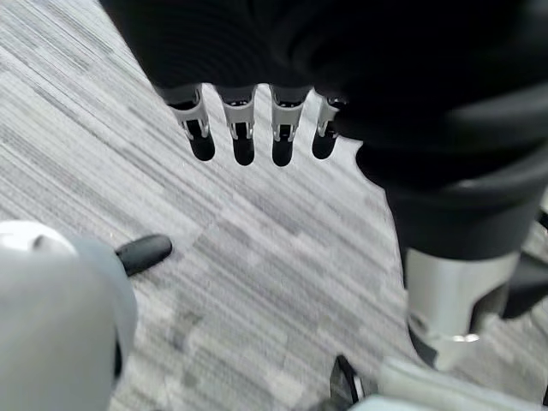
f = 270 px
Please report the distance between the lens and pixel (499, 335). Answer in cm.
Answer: 73.6cm
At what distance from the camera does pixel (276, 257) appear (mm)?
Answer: 633mm
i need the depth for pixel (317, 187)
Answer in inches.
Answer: 27.6in
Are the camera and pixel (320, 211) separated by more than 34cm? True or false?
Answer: True
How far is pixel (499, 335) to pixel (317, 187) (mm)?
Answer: 647mm
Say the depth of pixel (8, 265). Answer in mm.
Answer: 196mm
